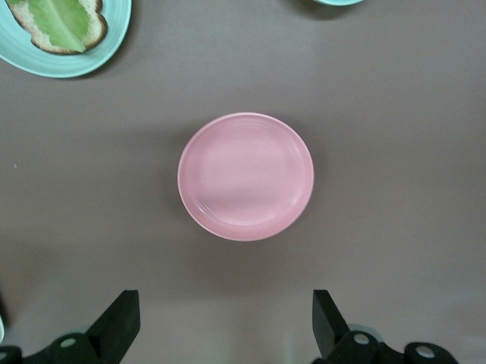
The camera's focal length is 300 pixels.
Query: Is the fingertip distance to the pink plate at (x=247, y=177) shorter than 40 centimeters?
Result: yes
